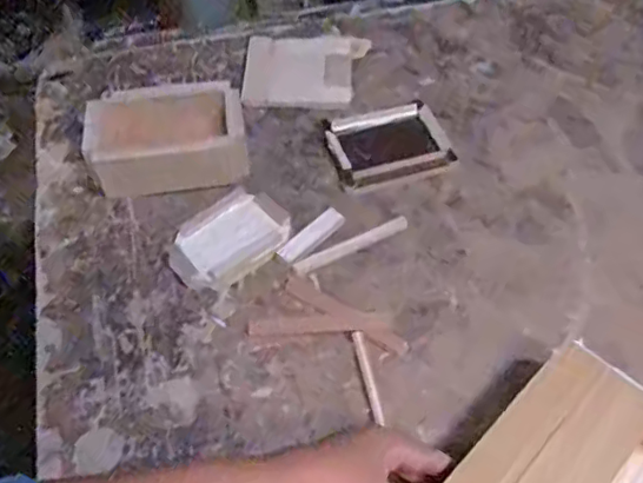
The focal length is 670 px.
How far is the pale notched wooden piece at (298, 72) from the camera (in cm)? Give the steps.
Endpoints: (247, 45), (370, 48)
Real size ≈ 14.0 cm
Size in the image = √((370 − 247)² + (48 − 45)²) = 123 px
Depth = focal length × real size / size in the image = 670 × 14.0 / 123 = 76.3 cm
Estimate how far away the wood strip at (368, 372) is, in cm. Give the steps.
Endpoints: (356, 331), (380, 426)
Real size ≈ 7.9 cm
Size in the image = √((380 − 356)² + (426 − 331)²) = 98 px
Depth = focal length × real size / size in the image = 670 × 7.9 / 98 = 54.0 cm
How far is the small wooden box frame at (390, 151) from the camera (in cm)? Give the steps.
Endpoints: (331, 159), (445, 133)
Real size ≈ 12.1 cm
Size in the image = √((445 − 331)² + (159 − 133)²) = 117 px
Depth = focal length × real size / size in the image = 670 × 12.1 / 117 = 69.3 cm
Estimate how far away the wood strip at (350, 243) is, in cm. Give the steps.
Endpoints: (294, 270), (407, 221)
Real size ≈ 11.3 cm
Size in the image = √((407 − 294)² + (270 − 221)²) = 123 px
Depth = focal length × real size / size in the image = 670 × 11.3 / 123 = 61.6 cm
